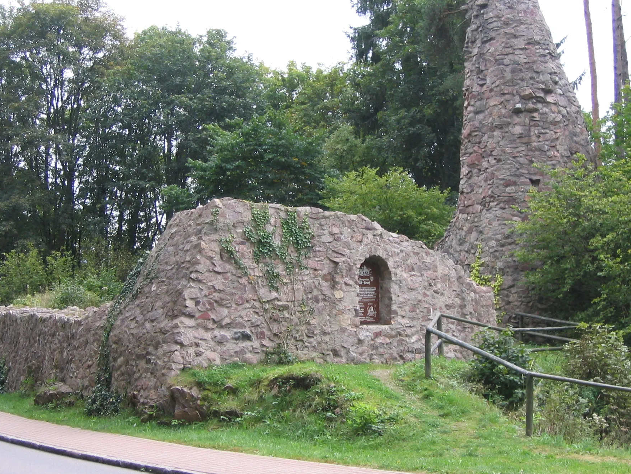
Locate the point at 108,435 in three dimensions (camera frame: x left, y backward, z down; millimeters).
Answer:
(3476, -11749, 3333)

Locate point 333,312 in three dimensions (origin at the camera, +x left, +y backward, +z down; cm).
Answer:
(-37, -1440, 156)

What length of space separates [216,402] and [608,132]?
17.0m

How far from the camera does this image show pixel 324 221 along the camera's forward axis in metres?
14.7

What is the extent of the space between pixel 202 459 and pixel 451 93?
25.8 m

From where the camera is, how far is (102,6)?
41.4m

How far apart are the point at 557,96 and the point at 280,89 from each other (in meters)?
26.2

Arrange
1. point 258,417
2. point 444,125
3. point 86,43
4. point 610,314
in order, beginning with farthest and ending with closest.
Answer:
1. point 86,43
2. point 444,125
3. point 610,314
4. point 258,417

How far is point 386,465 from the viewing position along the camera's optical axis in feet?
28.1

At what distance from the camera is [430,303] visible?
16361 mm

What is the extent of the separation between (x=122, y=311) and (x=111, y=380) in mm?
1406

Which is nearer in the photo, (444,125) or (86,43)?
(444,125)

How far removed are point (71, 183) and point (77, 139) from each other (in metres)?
2.53

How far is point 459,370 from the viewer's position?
12811mm

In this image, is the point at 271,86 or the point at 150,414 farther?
the point at 271,86

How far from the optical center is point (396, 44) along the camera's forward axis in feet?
114

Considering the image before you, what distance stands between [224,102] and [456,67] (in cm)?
1183

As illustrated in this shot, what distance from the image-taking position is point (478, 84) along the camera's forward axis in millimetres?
23597

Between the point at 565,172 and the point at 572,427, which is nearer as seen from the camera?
the point at 572,427

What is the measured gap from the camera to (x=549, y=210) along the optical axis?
19278 mm

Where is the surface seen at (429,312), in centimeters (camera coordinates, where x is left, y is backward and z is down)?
(-267, -1625, 177)

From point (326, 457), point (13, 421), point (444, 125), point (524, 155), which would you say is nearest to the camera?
point (326, 457)

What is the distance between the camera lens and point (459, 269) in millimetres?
17884
